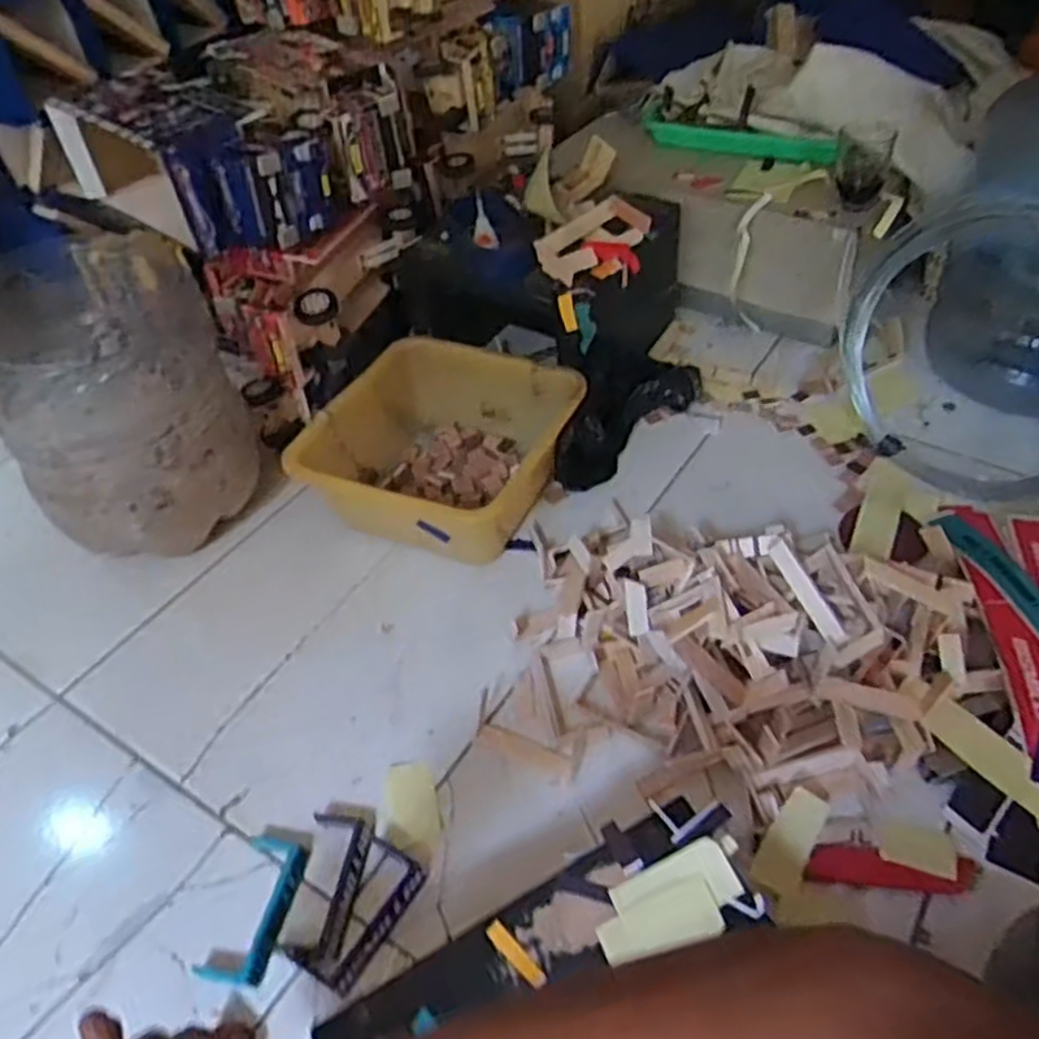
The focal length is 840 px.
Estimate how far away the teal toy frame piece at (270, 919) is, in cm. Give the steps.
Edge pixels: (291, 840), (221, 984)
Real size ~ 13.2 cm
Size in the image = sqrt((291 - 221)**2 + (984 - 840)**2) = 160 px
Depth = focal length * real size / size in the image = 840 * 13.2 / 160 = 69.3 cm
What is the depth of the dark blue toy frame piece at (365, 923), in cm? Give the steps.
Edge pixels: (408, 855), (311, 976)
Real size ~ 12.7 cm
Size in the image = sqrt((408 - 311)**2 + (976 - 855)**2) = 155 px
Depth = focal length * real size / size in the image = 840 * 12.7 / 155 = 68.8 cm
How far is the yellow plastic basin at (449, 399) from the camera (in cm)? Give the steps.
Edge pixels: (307, 425), (544, 493)
Real size ~ 29.5 cm
Size in the image = sqrt((544 - 307)**2 + (493 - 425)**2) = 247 px
Depth = focal length * real size / size in the image = 840 * 29.5 / 247 = 100.3 cm
